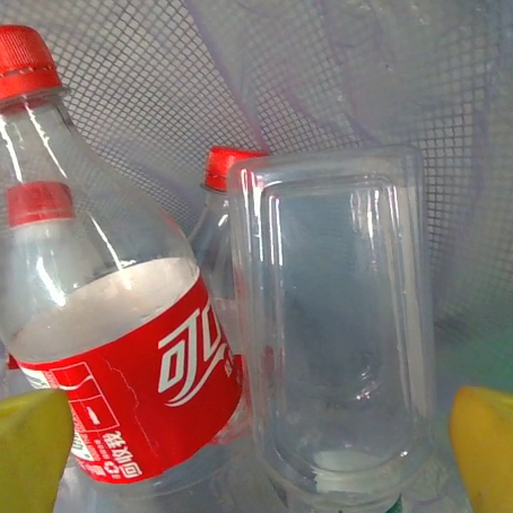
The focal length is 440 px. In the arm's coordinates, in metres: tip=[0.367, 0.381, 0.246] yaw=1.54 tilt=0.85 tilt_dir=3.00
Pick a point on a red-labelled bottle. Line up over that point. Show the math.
Red-labelled bottle: at (116, 355)
Spot straight below the gripper: (239, 415)
Gap right in the picture ≈ -0.035 m
Gap up in the picture ≈ 0.015 m
Picture right, in the arm's axes = (cos(yaw), sin(yaw)) = (cos(1.54), sin(1.54)) = (0.031, 1.000)
Picture up, in the arm's axes = (-sin(yaw), cos(yaw)) = (-1.000, 0.031)
Move = gap right × picture right + gap up × picture up = -0.035 × (0.031, 1.000) + 0.015 × (-1.000, 0.031) = (-0.016, -0.035) m
New position = tip + move = (0.367, 0.381) + (-0.016, -0.035) = (0.351, 0.346) m
Distance to move = √((-0.016)² + (-0.035)²) = 0.038 m
Lined up already (within 0.02 m)? 0.038 ≥ 0.02, so no
